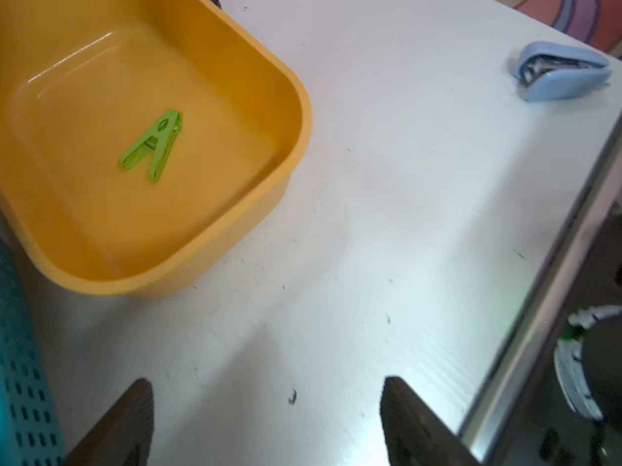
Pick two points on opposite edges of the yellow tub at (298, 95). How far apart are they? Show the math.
Physical span ≈ 17.4 cm
Edges: (13, 232), (213, 3)
Span in the image = √((213 − 13)² + (232 − 3)²) = 304 px
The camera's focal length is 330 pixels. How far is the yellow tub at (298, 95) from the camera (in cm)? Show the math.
Distance = focal length × physical span / span in the image = 330 × 17.4 / 304 = 18.9 cm
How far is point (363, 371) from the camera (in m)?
0.19
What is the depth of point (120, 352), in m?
0.20
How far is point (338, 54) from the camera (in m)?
0.30
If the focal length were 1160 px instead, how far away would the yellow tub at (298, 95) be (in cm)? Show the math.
Distance = focal length × physical span / span in the image = 1160 × 17.4 / 304 = 66.4 cm
